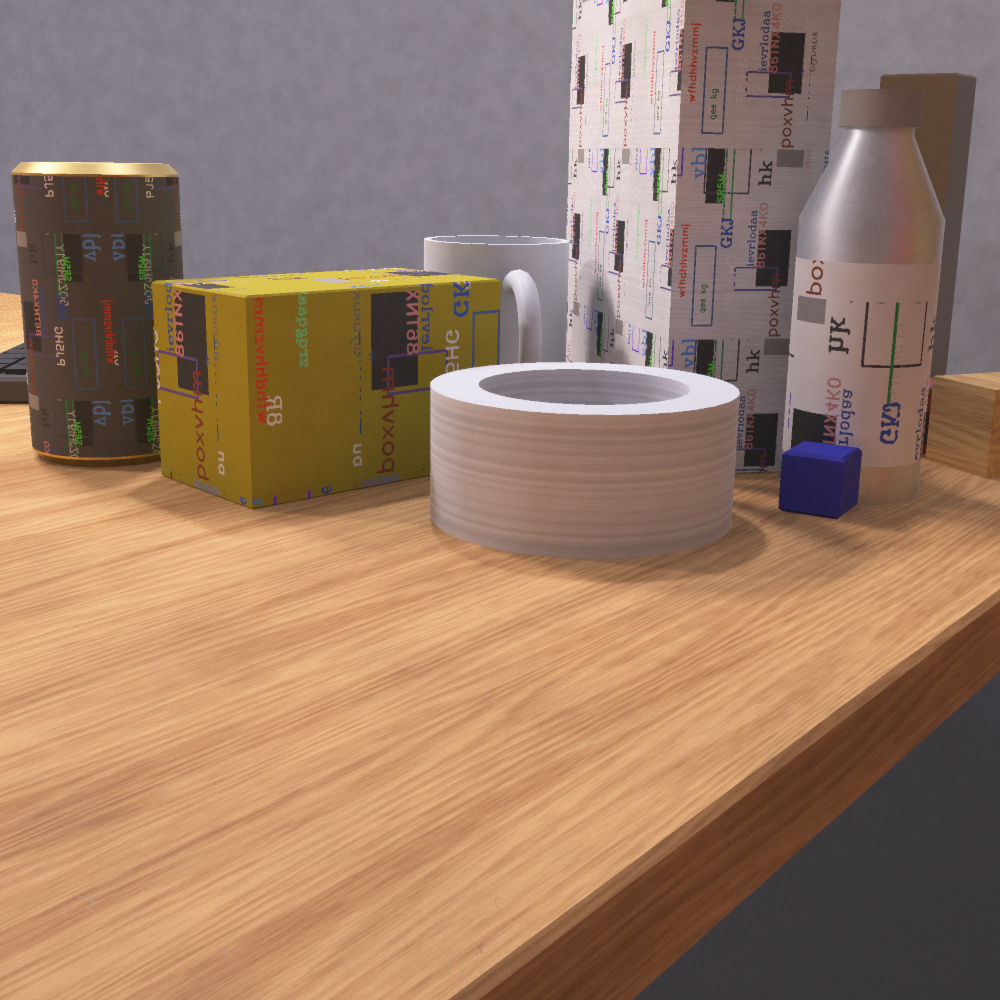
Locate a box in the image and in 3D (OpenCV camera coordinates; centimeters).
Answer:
[310, 376], at (-7.0, -4.6, 48.5)

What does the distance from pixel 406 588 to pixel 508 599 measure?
3.2cm

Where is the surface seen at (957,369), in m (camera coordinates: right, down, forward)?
(1.377, -0.393, 3.928)

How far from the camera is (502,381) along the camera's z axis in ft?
1.62

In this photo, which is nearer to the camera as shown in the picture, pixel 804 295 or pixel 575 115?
pixel 804 295

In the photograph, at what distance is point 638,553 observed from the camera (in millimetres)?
430

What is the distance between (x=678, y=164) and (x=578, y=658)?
245 millimetres

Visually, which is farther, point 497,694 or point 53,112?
point 53,112

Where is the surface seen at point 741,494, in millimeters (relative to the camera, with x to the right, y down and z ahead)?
(95, -2, 514)

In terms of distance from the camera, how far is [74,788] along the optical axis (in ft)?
0.88

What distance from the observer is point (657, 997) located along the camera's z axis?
1.30 m

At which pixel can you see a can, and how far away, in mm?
(94, 304), 520 mm

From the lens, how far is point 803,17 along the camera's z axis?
50.4 cm

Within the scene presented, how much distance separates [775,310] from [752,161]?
0.06 m

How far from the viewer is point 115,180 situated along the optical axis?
512mm

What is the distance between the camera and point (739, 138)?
511 millimetres

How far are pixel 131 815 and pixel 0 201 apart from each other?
4.80m

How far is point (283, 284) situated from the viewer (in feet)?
1.65

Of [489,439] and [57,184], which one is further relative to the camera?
[57,184]
